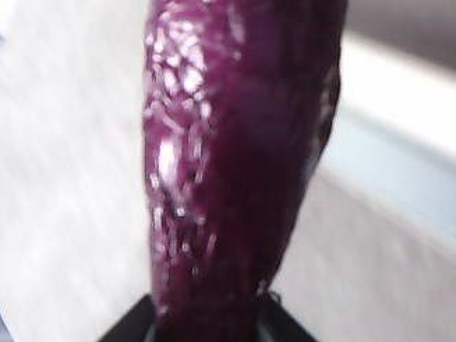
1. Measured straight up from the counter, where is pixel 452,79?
0 millimeters.
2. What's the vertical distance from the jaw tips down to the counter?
122 millimeters.
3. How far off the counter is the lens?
207 millimeters.
